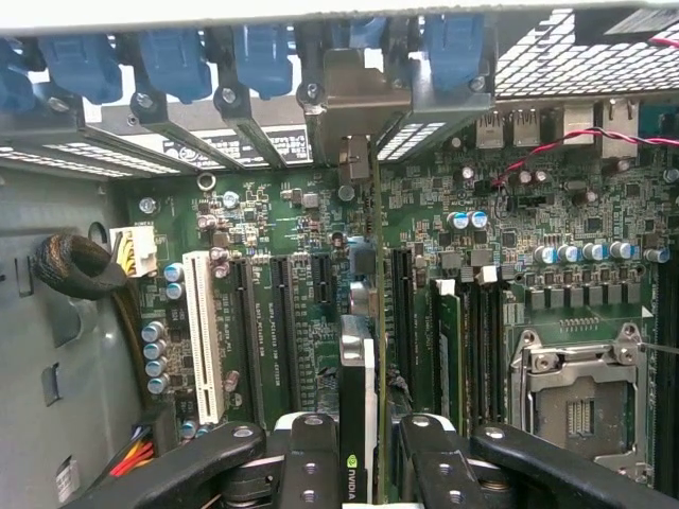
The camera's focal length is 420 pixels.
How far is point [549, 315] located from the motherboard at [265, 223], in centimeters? about 15.8 cm
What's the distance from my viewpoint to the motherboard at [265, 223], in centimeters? about 21.3 cm
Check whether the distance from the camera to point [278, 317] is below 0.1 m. no
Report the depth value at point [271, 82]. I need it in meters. about 0.094 m
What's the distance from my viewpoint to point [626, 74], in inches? about 6.0 in
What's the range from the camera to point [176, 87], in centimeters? about 9.1 cm
